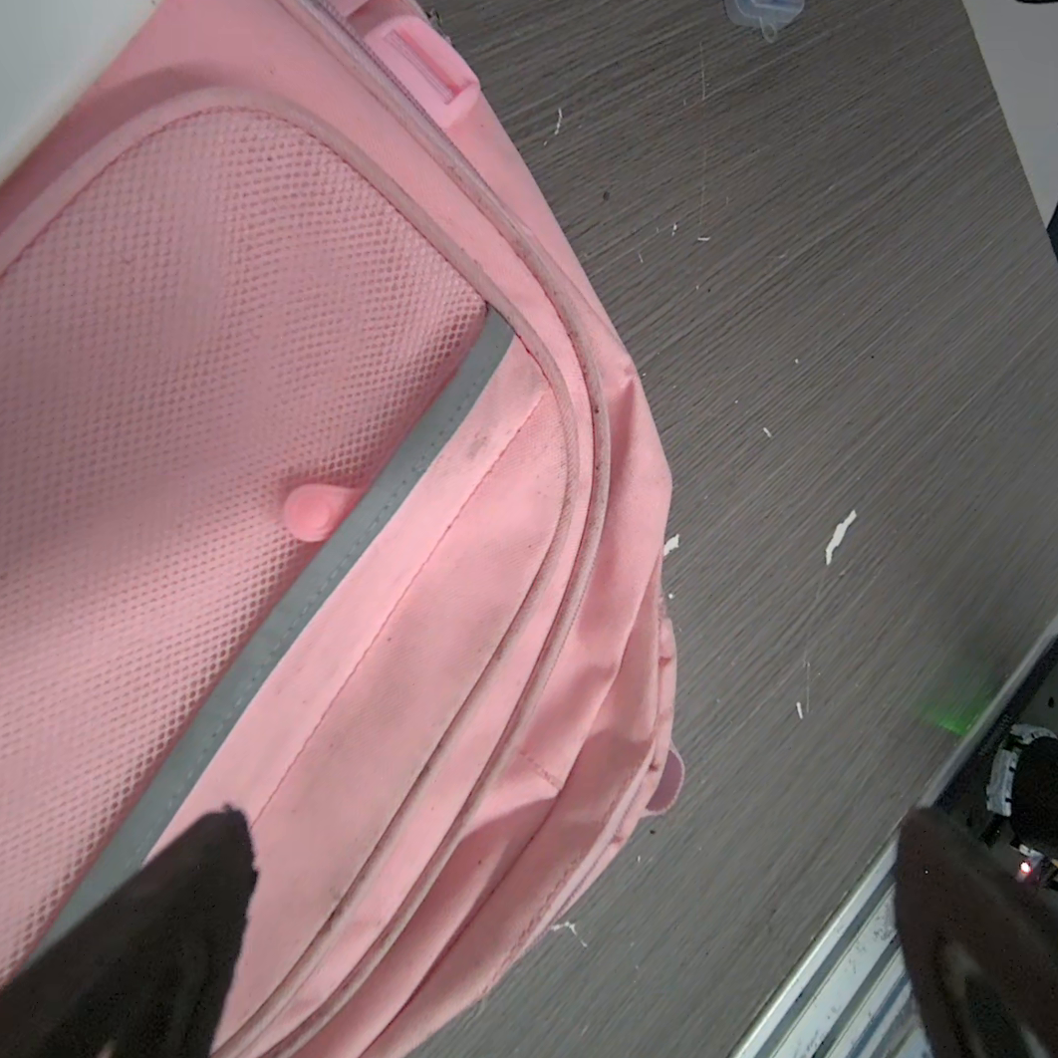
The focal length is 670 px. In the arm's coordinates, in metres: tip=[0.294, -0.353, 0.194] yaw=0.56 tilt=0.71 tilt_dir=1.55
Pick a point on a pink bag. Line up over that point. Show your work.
Pink bag: at (196, 521)
Spot straight below the gripper: (399, 713)
Offset right in the image: about -0.050 m
Offset up in the image: about 0.048 m
Image right, in the arm's axes = (cos(yaw), sin(yaw)) = (cos(0.56), sin(0.56)) = (0.847, 0.531)
Image up, in the arm's axes = (-sin(yaw), cos(yaw)) = (-0.531, 0.847)
Move = offset right * image right + offset up * image up = -0.050 * (0.847, 0.531) + 0.048 * (-0.531, 0.847) = (-0.068, 0.014) m
Target = tip + move = (0.294, -0.353) + (-0.068, 0.014) = (0.226, -0.339) m
Distance to move = sqrt((-0.068)^2 + 0.014^2) = 0.069 m
Already lined up (within 0.02 m)? 0.069 >= 0.02, so no
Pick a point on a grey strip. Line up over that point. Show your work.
Grey strip: at (243, 679)
Spot straight below the gripper: (399, 713)
Offset right in the image: about -0.038 m
Offset up in the image: about 0.011 m
Image right, in the arm's axes = (cos(yaw), sin(yaw)) = (cos(0.56), sin(0.56)) = (0.847, 0.531)
Image up, in the arm's axes = (-sin(yaw), cos(yaw)) = (-0.531, 0.847)
Move = offset right * image right + offset up * image up = -0.038 * (0.847, 0.531) + 0.011 * (-0.531, 0.847) = (-0.038, -0.011) m
Target = tip + move = (0.294, -0.353) + (-0.038, -0.011) = (0.256, -0.364) m
Distance to move = sqrt((-0.038)^2 + (-0.011)^2) = 0.040 m
Already lined up (within 0.02 m)? 0.040 >= 0.02, so no
